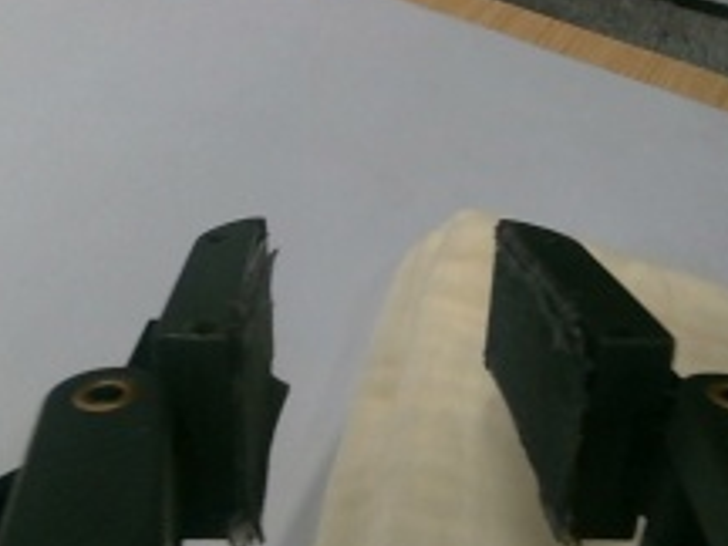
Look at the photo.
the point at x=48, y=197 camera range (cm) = 18.4
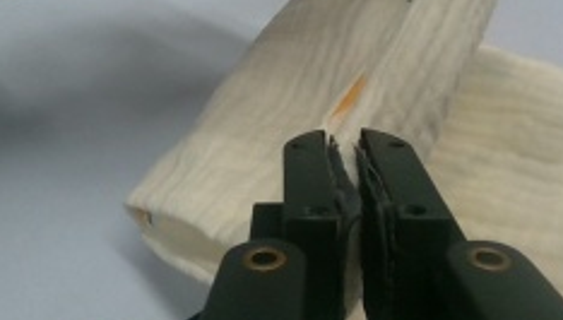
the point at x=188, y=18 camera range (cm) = 27.1
